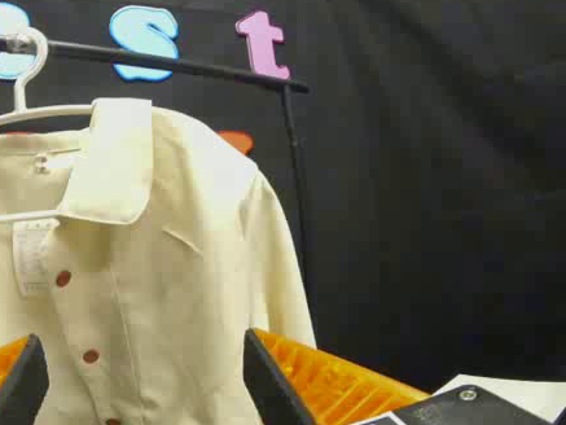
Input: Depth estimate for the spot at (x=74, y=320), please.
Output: 0.30 meters
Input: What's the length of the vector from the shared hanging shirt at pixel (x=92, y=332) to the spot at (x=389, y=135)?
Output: 1.31 meters
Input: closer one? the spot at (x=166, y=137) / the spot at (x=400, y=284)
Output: the spot at (x=166, y=137)
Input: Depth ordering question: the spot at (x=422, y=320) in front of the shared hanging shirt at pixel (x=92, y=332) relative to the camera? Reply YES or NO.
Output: NO
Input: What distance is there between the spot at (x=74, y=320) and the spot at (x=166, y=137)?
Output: 0.19 meters
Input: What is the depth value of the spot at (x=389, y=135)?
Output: 1.43 meters
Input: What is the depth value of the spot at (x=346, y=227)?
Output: 1.39 meters
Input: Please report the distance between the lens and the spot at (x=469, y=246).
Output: 1.24 meters
